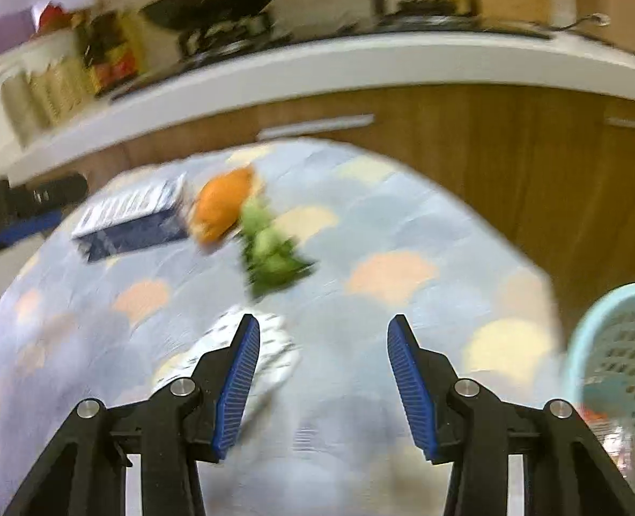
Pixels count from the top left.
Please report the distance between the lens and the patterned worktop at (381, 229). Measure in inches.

10

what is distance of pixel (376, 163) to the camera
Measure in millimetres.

313

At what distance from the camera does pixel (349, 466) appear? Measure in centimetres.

14

